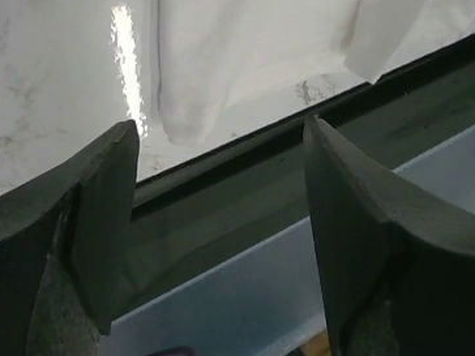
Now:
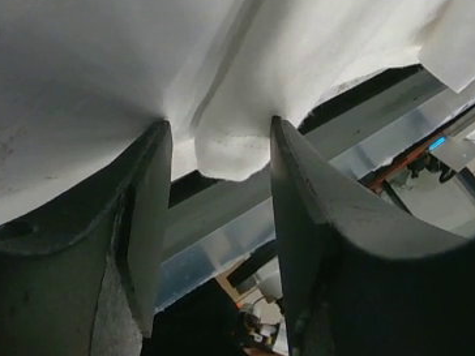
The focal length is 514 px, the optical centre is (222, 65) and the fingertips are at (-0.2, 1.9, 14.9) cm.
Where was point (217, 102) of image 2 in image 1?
[164, 86]
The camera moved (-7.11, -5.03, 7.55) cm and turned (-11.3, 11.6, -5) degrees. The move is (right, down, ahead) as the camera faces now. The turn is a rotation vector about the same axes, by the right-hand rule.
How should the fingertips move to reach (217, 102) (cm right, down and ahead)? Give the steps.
In image 1: (164, 86)
Lens distortion: small
Without the rotation = (164, 86) rotated by (11.3, -11.6, 5) degrees = (56, -28)
Parallax in x = 56 - 217 = -161 px
Pixels from centre = 56 - 222 = -166 px
Depth = (focal length * move right - pixels from centre * move ahead) / parallax = (514 * (-7.11) - (-166) * 7.55) / (-161) = (-3654.54 - (-1253.3)) / (-161) = -2401.24 / (-161) = 14.9 cm
Right of the camera = (x - centre x) * depth / focal length = (217 - 222) * 14.9 / 514 = -0.1 cm
Down from the camera = (y - centre y) * depth / focal length = (102 - 65) * 14.9 / 514 = 1.1 cm
From the fingertips = (right, down, depth) - fingertips = (-0.1, 1.1, 14.9) - (-0.2, 1.9, 14.9) = (0.1, -0.8, 0.0) cm
If I closed now, would that point be between the fingertips? maybe
